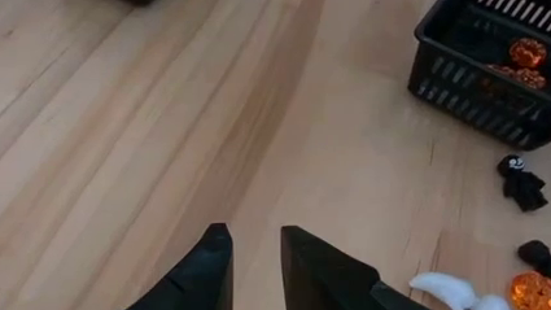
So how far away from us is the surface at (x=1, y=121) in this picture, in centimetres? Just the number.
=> 24.9
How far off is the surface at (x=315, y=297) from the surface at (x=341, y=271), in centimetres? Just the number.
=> 0.7
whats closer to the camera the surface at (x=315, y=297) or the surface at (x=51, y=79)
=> surface at (x=315, y=297)
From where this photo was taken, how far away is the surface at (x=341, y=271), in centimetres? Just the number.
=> 7.9
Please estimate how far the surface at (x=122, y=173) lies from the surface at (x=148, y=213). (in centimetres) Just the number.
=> 3.2
